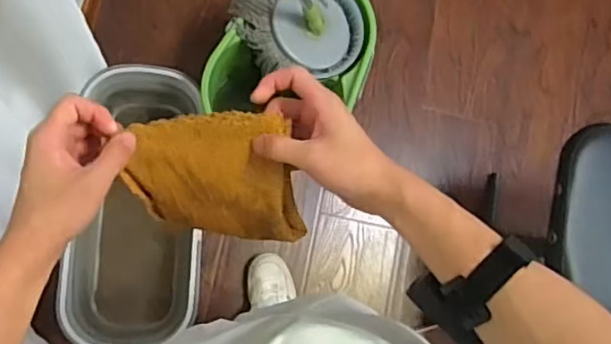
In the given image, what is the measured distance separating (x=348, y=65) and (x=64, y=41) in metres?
0.528

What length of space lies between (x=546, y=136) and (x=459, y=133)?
0.774 ft

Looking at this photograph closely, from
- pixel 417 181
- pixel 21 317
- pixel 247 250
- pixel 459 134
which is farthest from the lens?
pixel 459 134

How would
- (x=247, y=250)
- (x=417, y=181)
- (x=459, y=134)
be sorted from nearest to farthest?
(x=417, y=181) → (x=247, y=250) → (x=459, y=134)

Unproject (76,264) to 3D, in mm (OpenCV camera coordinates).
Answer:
(-423, 172, 1152)

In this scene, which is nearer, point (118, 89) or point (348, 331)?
point (348, 331)

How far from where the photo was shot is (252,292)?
131.6 centimetres

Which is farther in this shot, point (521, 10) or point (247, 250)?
point (521, 10)

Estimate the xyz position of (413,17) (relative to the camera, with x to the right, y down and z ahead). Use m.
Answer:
(0.270, -0.386, 1.534)

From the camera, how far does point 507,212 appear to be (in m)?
1.509

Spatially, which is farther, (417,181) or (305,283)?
(305,283)

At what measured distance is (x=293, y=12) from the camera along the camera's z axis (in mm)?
1159

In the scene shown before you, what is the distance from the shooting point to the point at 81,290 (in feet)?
3.808

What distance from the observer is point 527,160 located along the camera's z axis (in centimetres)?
153.0

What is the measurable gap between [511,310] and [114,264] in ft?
4.808

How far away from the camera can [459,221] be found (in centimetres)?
43.5

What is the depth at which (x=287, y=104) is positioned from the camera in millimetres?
494

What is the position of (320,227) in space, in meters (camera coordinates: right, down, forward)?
(0.034, 0.126, 1.405)

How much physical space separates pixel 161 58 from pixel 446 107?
0.692 m

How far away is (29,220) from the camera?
1.374 ft

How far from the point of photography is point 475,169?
1.502 metres

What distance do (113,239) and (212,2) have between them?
70.1cm

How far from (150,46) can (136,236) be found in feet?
1.873
